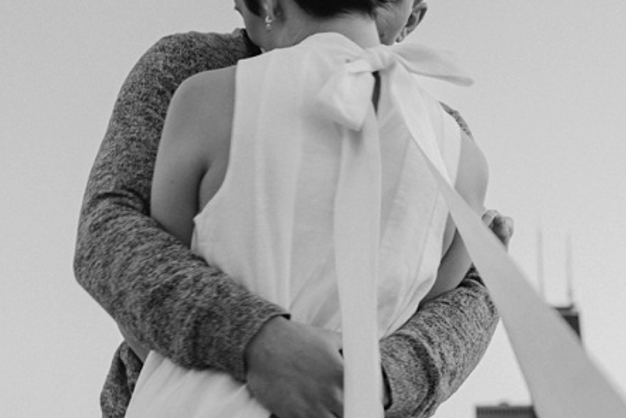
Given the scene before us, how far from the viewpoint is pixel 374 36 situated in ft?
4.97

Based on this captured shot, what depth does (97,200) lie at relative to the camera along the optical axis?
1536mm

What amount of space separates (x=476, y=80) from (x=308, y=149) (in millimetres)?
242

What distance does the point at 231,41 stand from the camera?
79.2 inches

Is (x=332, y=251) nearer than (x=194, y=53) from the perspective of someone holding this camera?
Yes

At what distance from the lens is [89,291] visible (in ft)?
4.86

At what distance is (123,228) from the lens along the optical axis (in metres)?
1.45

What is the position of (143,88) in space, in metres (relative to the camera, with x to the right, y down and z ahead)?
(-0.24, -0.17, 1.77)

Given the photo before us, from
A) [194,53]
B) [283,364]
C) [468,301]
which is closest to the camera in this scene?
[283,364]

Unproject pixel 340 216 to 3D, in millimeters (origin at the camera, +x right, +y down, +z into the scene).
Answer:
(29, 7, 1330)

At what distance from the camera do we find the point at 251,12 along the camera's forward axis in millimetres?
1563

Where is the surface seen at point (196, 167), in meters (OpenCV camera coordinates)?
(-0.13, -0.05, 1.43)

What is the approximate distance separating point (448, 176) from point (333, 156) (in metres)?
0.15

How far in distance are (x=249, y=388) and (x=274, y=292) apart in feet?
0.37

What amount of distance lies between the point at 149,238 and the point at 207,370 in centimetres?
17

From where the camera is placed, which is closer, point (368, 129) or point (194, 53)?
point (368, 129)

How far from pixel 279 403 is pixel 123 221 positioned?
304mm

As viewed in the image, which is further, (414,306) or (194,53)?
(194,53)

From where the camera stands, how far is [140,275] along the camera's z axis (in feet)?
4.56

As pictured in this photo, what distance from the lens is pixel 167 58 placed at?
73.1 inches

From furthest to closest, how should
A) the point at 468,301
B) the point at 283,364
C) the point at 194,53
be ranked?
the point at 194,53 → the point at 468,301 → the point at 283,364

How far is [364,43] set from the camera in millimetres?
1496

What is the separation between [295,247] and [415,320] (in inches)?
7.6
